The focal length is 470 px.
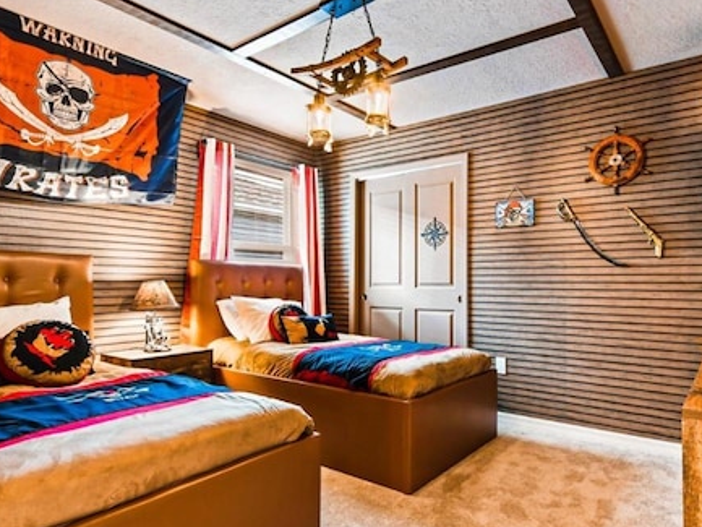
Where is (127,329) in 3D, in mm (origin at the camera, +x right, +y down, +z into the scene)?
(-1640, 494, 3641)

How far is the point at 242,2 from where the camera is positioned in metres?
2.62

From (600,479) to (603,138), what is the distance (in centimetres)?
237

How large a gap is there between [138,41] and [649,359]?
405 cm

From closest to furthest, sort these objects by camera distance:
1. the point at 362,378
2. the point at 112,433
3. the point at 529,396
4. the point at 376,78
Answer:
the point at 112,433
the point at 376,78
the point at 362,378
the point at 529,396

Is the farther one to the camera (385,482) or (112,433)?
(385,482)

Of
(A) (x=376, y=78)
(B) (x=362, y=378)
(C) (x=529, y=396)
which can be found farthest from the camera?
(C) (x=529, y=396)

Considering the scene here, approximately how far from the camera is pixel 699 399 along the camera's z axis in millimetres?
1096

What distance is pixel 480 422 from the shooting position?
3136 millimetres

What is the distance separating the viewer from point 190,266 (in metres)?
3.99

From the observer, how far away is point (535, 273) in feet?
12.2

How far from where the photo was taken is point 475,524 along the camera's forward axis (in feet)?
7.17

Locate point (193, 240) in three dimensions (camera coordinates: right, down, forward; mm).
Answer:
(-1293, -189, 4049)

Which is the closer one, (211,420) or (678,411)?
(211,420)

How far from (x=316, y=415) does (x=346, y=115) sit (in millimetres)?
2713

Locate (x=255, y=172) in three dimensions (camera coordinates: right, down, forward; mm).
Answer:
(-905, -879, 4643)

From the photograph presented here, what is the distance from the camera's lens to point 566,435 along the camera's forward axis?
338 cm

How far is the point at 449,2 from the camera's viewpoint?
254 cm

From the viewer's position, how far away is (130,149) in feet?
11.3

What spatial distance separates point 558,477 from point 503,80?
9.16ft

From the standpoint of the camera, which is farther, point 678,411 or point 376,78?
point 678,411

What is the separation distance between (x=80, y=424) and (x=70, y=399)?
393 mm

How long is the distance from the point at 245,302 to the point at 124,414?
7.05ft
